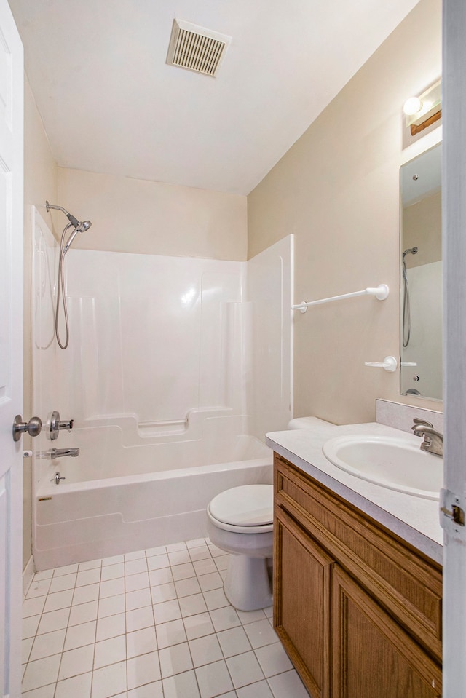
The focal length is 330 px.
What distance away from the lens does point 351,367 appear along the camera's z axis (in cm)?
159

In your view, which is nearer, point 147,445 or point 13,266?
point 13,266

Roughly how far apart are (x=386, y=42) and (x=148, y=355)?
2.21m

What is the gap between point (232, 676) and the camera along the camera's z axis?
1.20 meters

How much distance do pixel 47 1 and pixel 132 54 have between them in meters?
0.33

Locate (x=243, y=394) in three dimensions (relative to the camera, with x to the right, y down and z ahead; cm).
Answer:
(9, 39, 284)

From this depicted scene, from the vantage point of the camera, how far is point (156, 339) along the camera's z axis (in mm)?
2635

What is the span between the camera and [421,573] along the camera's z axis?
0.65 meters

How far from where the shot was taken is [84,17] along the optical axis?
1.30 metres

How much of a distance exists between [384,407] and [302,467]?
546mm

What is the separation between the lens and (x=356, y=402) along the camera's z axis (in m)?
1.56

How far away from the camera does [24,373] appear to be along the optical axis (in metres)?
1.67

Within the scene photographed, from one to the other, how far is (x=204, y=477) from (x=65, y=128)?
7.30 feet

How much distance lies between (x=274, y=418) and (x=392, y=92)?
1849 millimetres

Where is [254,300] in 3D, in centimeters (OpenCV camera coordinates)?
(17, -39, 270)

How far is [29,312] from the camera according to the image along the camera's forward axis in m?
1.72

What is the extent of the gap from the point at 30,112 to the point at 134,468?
225 centimetres

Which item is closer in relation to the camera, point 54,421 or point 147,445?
point 54,421

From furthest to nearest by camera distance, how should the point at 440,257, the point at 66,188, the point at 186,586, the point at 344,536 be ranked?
the point at 66,188, the point at 186,586, the point at 440,257, the point at 344,536

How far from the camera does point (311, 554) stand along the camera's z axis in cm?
101

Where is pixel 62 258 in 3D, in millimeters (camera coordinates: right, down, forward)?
(-1121, -598, 2197)

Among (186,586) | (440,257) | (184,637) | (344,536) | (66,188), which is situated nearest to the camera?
(344,536)

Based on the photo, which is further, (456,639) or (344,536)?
(344,536)
